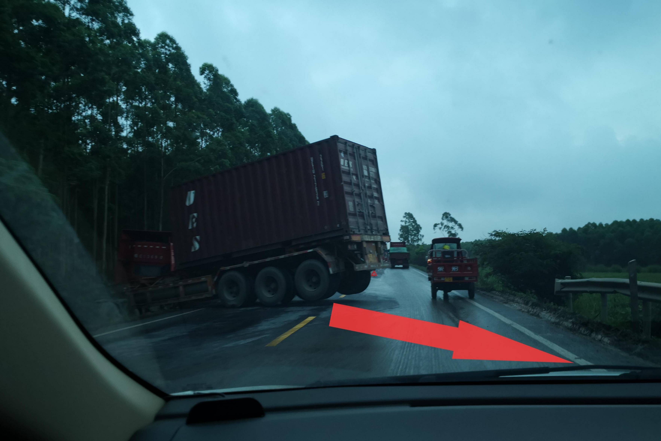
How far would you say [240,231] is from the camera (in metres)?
14.0

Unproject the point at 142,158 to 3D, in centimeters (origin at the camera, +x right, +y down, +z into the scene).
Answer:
(-745, -247, 1867)

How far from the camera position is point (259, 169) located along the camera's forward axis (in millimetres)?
13805

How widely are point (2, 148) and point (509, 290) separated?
16043 mm

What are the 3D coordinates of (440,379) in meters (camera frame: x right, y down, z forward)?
(0.62, 0.89, 2.64)

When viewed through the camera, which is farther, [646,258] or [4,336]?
[646,258]

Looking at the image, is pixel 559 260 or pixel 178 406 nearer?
pixel 178 406

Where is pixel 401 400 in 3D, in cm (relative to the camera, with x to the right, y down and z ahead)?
(37, 94, 246)

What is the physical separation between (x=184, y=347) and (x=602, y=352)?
5537 millimetres

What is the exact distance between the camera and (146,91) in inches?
695

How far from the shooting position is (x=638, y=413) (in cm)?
219

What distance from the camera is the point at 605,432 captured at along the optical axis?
2.06 metres

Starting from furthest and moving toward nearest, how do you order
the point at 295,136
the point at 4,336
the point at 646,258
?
the point at 295,136, the point at 646,258, the point at 4,336

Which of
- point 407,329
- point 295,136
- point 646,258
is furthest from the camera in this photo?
point 295,136

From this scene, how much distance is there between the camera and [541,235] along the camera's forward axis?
1666 cm

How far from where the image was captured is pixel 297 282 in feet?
42.1

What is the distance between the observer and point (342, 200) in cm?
1252

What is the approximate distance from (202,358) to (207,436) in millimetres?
3670

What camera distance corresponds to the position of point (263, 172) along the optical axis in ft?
45.0

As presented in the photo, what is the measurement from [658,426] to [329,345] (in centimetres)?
454

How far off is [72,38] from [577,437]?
4929mm

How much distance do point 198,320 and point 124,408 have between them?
8830 millimetres

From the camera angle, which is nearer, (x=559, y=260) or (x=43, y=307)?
(x=43, y=307)
